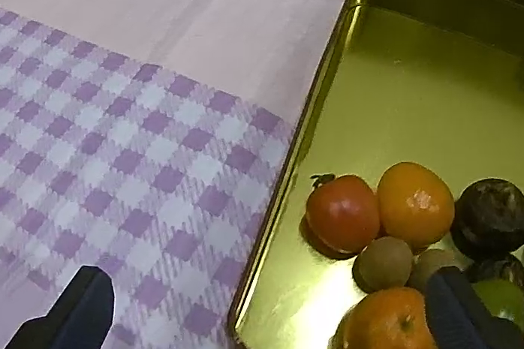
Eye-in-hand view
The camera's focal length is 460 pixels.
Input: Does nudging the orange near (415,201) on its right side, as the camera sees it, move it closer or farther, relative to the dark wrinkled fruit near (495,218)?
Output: farther
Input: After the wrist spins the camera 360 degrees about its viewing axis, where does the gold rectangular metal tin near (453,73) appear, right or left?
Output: right
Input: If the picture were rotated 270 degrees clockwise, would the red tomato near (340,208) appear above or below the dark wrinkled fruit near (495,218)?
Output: below
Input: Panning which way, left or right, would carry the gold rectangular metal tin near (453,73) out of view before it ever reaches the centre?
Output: left
